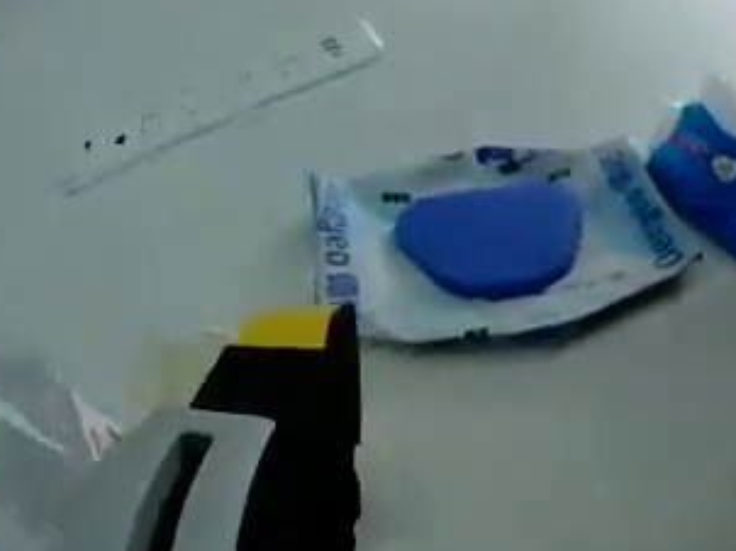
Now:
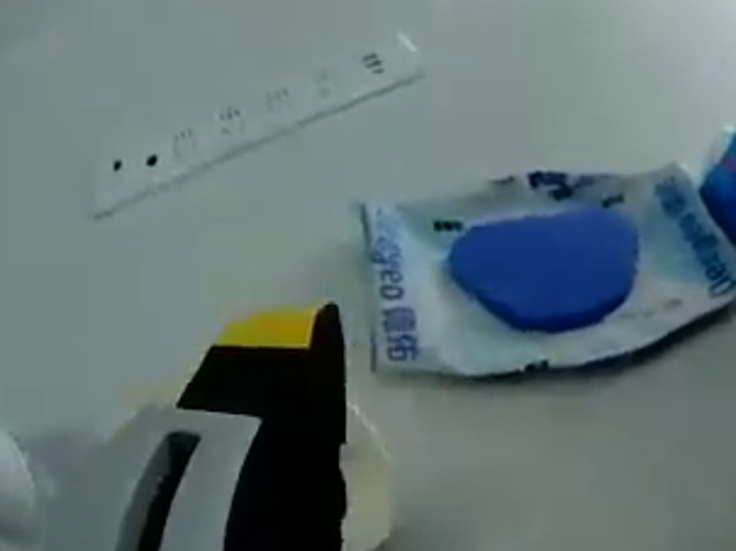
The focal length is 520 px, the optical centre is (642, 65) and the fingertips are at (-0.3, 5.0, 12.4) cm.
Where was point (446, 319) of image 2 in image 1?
[390, 288]
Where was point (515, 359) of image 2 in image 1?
[454, 327]
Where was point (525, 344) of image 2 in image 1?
[465, 313]
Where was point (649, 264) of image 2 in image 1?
[595, 237]
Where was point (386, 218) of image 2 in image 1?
[335, 189]
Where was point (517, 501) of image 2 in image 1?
[458, 470]
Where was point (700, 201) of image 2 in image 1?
[647, 175]
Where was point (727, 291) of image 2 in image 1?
[673, 263]
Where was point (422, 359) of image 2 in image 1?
[361, 324]
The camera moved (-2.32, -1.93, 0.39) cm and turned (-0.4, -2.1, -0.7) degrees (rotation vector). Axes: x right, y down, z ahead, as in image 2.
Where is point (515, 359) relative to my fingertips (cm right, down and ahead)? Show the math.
Same point in image 1: (454, 327)
Lens distortion: too large to triangulate
Depth ~ 22.6 cm
Right of the camera ~ -6.4 cm
Down from the camera ~ 14.8 cm
Offset = (right, down, depth) - fingertips = (-6.4, 14.8, 22.6) - (-0.3, 5.0, 12.4) = (-6.1, 9.8, 10.2) cm
Between the fingers? no
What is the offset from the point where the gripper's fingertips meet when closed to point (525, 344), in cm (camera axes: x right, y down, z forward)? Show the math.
Same point in image 1: (465, 313)
Lens distortion: too large to triangulate
Depth ~ 23.5 cm
Right of the camera ~ -6.0 cm
Down from the camera ~ 14.4 cm
Offset = (right, down, depth) - fingertips = (-6.0, 14.4, 23.5) - (-0.3, 5.0, 12.4) = (-5.7, 9.4, 11.1) cm
Between the fingers? no
